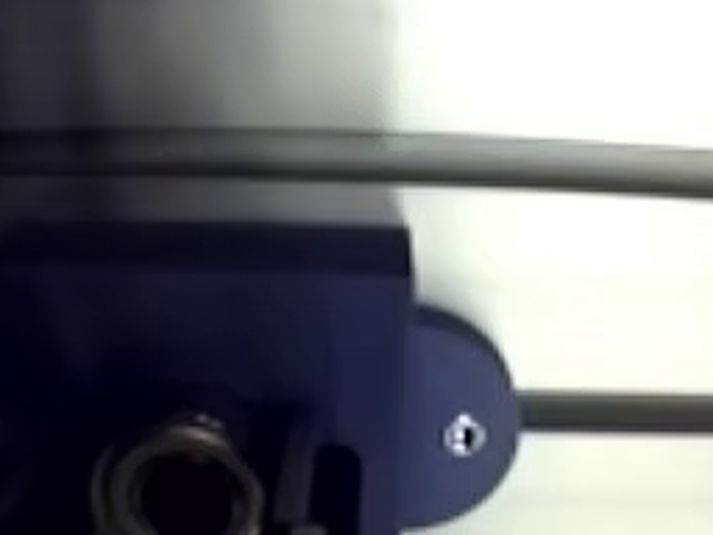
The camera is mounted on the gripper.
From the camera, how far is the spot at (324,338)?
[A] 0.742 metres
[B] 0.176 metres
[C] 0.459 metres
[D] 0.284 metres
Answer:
[B] 0.176 metres
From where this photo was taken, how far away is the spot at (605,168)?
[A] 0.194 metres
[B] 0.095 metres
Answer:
[A] 0.194 metres
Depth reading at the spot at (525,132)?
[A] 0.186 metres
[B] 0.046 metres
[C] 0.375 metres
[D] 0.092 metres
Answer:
[A] 0.186 metres
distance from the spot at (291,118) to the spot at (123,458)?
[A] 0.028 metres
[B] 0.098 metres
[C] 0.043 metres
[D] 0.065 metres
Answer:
[D] 0.065 metres
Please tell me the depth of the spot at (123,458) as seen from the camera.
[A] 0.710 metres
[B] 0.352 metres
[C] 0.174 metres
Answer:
[C] 0.174 metres
